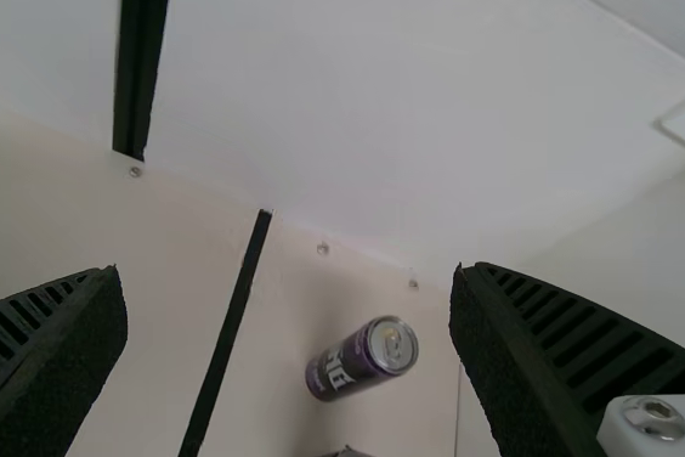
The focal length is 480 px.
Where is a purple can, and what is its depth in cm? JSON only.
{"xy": [379, 351], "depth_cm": 43.3}
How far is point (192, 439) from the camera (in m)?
0.476
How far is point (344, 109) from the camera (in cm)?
46.9
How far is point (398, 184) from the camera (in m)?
0.544
